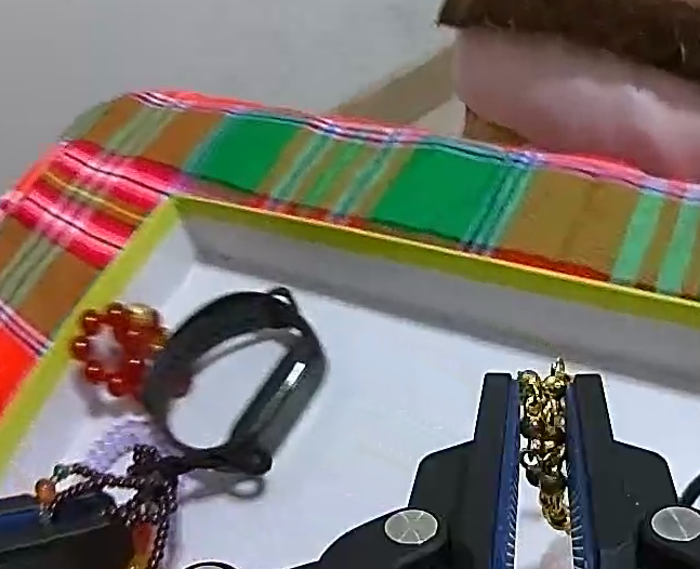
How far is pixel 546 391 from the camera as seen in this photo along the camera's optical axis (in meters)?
0.12

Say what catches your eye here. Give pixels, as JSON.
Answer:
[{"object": "gold chain", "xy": [546, 455]}]

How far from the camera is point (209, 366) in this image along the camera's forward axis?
0.25 m

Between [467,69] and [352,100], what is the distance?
71.3cm

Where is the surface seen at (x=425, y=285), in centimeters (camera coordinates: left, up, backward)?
(-2.4, 0.0, -21.3)

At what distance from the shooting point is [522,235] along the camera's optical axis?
0.23 metres

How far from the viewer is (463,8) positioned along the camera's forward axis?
375 mm

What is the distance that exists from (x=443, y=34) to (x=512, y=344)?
3.192ft

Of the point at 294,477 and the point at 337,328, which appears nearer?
the point at 294,477

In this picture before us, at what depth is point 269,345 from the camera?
0.24 m

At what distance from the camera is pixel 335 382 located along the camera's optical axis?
222 mm

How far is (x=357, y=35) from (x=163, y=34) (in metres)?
0.31

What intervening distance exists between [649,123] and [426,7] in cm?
84.5

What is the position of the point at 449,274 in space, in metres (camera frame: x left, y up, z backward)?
(-0.031, 0.003, -0.204)

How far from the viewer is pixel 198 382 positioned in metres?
0.24

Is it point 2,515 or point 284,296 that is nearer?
point 2,515

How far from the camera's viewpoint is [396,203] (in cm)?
26.6
